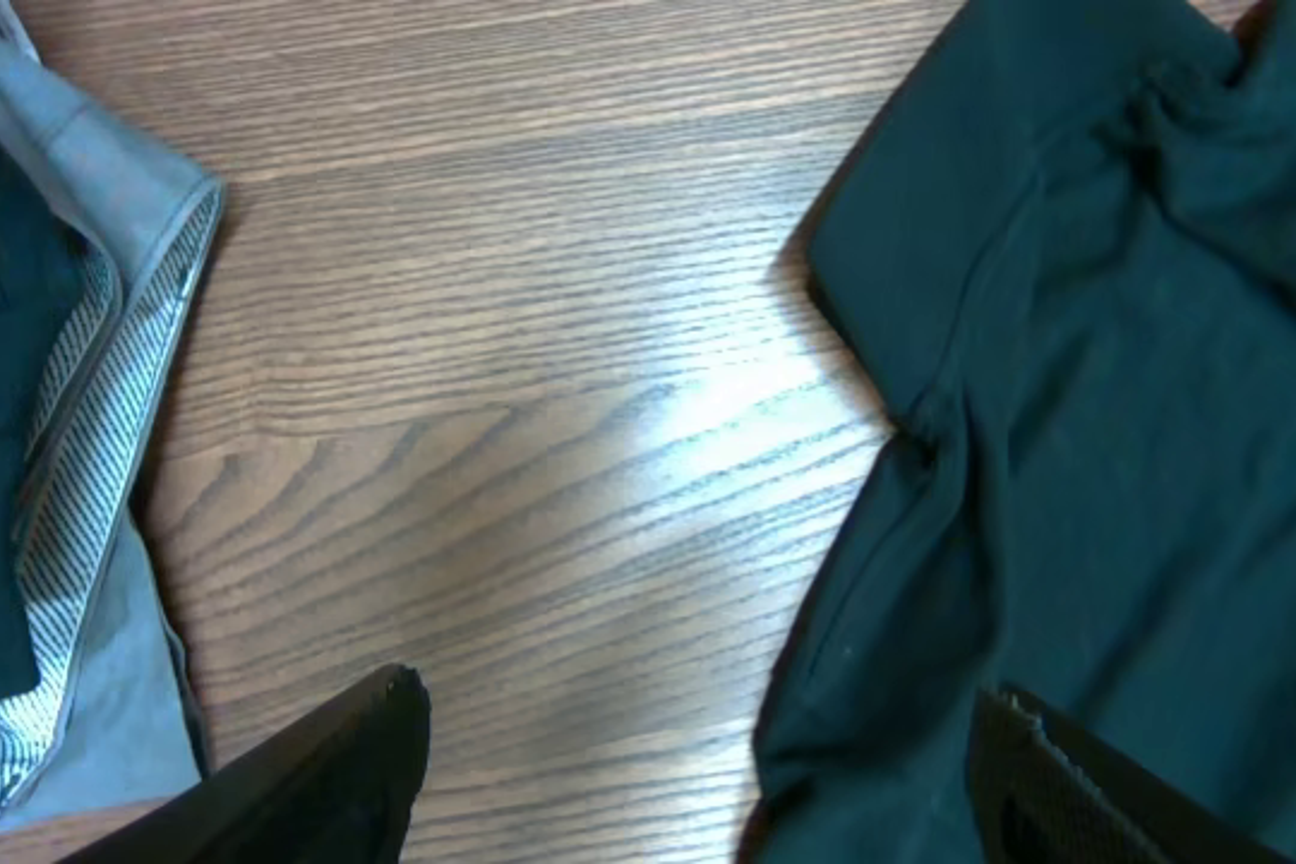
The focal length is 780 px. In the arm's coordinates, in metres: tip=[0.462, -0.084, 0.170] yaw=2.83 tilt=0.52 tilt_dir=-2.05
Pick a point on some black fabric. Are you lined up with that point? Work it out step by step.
Black fabric: at (6, 272)
Going straight down, the gripper lands at: (651, 556)
Error right in the picture ≈ -0.150 m
Error up in the picture ≈ 0.071 m
Picture right, in the arm's axes = (cos(yaw), sin(yaw)) = (cos(2.83), sin(2.83)) = (-0.952, 0.307)
Picture up, in the arm's axes = (-sin(yaw), cos(yaw)) = (-0.307, -0.952)
Move = error right × picture right + error up × picture up = -0.150 × (-0.952, 0.307) + 0.071 × (-0.307, -0.952) = (0.121, -0.114) m
New position = tip + move = (0.462, -0.084) + (0.121, -0.114) = (0.583, -0.198) m
Distance to move = √(0.121² + (-0.114)²) = 0.166 m
Lined up (within 0.02 m)? 0.166 ≥ 0.02, so no
